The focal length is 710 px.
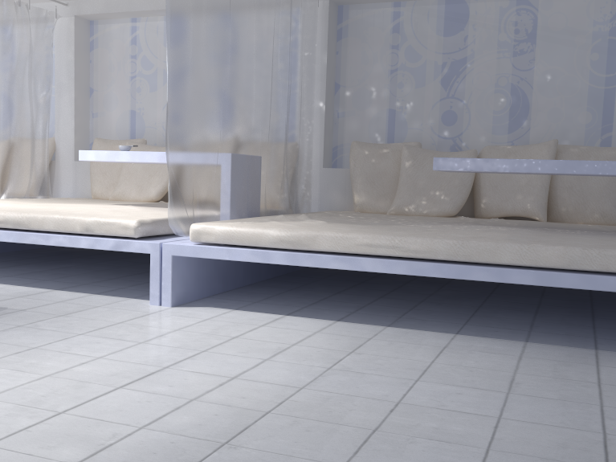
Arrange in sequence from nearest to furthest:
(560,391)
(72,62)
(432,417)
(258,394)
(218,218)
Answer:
(432,417)
(258,394)
(560,391)
(218,218)
(72,62)

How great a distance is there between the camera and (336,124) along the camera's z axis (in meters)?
5.31

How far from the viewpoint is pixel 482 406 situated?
200 centimetres

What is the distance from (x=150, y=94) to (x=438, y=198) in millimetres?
2638

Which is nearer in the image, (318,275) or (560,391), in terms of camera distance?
(560,391)

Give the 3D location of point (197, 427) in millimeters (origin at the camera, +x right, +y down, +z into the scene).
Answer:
(-275, 486, 1746)

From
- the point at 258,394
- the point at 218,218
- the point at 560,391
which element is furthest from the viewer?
the point at 218,218

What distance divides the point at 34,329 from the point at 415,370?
4.84 feet

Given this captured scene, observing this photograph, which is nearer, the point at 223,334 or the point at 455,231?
the point at 223,334

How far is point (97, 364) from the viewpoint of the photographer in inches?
89.9

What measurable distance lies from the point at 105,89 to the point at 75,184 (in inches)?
33.0

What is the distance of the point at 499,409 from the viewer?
6.50 feet

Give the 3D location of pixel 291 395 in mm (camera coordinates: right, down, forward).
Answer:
(-48, 473, 2031)

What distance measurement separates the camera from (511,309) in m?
3.60

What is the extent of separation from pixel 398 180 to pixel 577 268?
2257mm

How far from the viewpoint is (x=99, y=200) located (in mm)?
5384

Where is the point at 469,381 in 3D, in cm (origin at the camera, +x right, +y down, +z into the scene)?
(51, 48, 226)

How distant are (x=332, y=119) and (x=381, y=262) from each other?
2.52 meters

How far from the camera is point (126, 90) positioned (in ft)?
19.5

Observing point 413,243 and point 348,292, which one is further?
point 348,292

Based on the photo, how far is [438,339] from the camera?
2.84m

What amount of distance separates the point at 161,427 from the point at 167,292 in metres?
1.63

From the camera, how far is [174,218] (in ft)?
11.0
